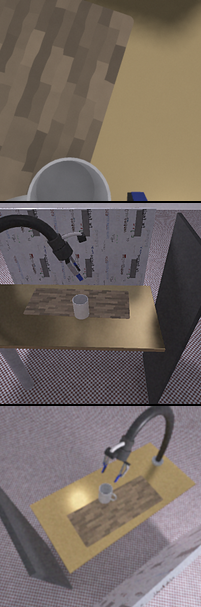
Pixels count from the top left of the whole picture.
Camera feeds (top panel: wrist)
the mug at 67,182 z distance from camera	0.420m.
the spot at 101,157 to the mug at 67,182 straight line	0.060m.
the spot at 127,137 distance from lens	0.450m.
